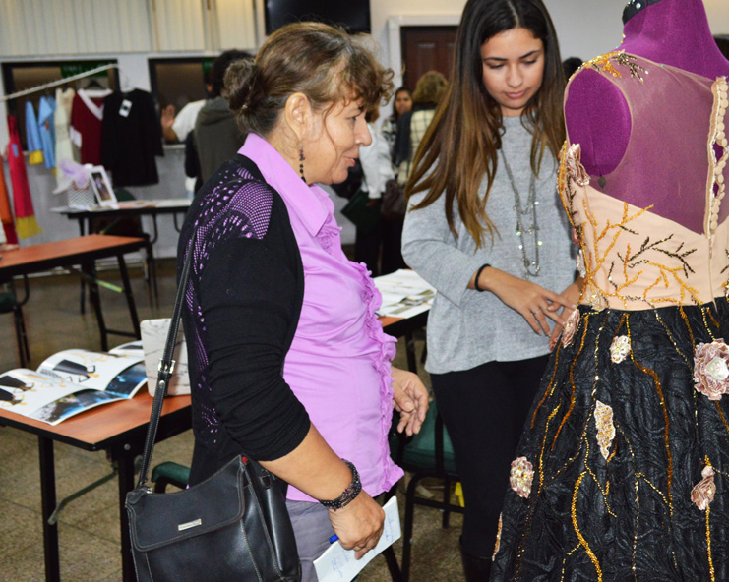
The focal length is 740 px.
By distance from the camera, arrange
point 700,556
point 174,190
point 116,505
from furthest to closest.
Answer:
point 174,190 → point 116,505 → point 700,556

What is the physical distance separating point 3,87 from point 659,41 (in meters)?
7.68

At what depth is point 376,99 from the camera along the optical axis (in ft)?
3.82

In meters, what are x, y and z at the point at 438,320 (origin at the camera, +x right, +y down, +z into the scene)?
(0.16, 0.06, 1.59)

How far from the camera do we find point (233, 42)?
7.65 metres

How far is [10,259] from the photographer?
12.3 ft

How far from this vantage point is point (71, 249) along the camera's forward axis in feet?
13.2

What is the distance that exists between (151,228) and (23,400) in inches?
251

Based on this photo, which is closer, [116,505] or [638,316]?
[638,316]

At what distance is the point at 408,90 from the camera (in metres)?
7.04

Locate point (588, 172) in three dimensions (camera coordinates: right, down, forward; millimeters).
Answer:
(344, -182, 1137)

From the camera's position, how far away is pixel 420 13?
7.96 metres

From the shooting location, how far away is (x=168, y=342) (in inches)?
42.1

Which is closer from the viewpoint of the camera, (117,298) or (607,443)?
(607,443)

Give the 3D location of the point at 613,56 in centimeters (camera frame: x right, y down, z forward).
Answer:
(37, -35, 110)

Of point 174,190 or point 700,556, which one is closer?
point 700,556

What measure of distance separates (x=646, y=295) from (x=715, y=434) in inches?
8.5

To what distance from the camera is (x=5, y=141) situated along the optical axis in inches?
290

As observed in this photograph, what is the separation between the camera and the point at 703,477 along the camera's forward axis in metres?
1.03

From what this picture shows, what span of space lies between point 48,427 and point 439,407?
872 mm

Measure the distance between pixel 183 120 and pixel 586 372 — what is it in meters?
6.00

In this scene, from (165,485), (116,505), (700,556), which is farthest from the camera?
(116,505)

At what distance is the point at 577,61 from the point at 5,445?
3.70 m
